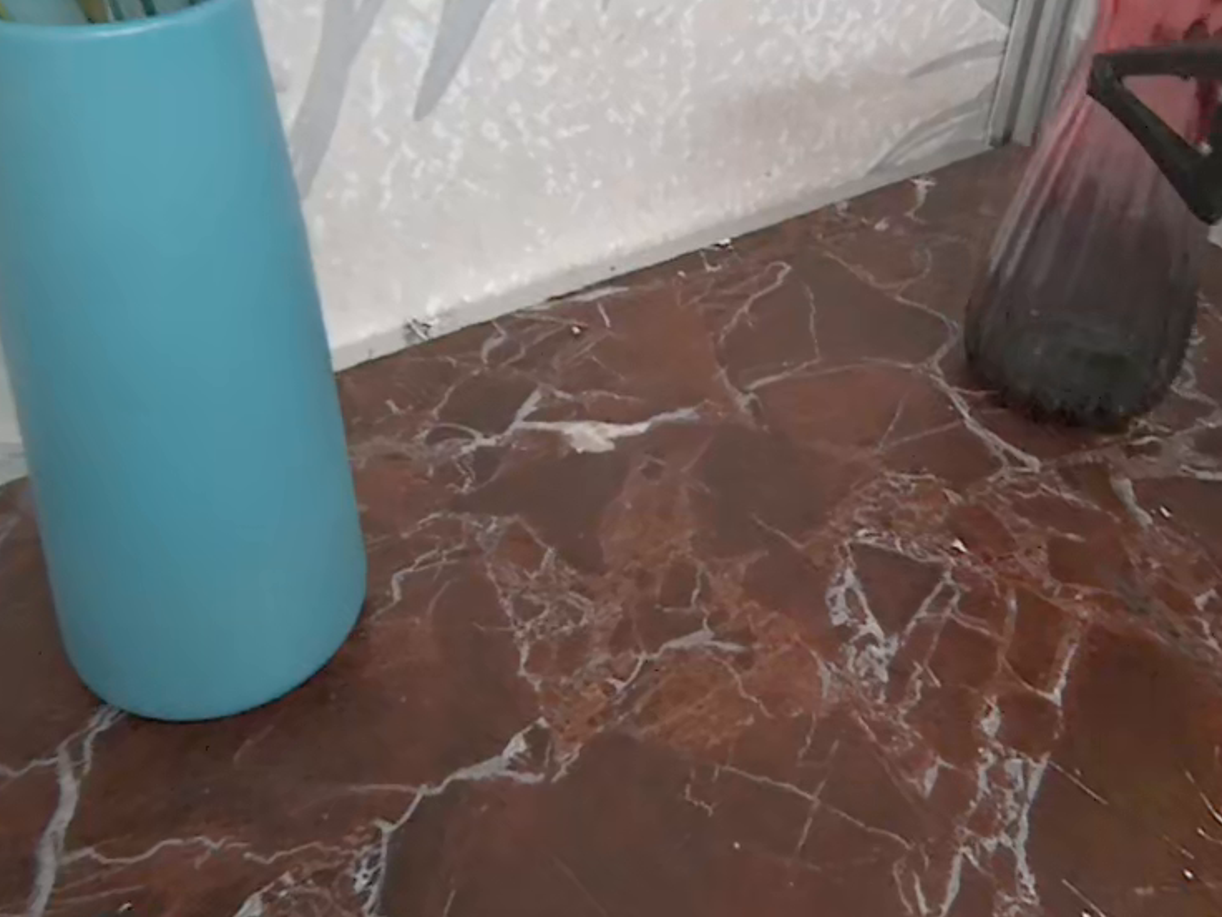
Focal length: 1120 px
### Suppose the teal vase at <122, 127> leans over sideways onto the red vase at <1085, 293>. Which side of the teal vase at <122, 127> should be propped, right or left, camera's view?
right

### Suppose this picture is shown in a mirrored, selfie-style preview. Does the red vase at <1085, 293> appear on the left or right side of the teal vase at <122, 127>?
left

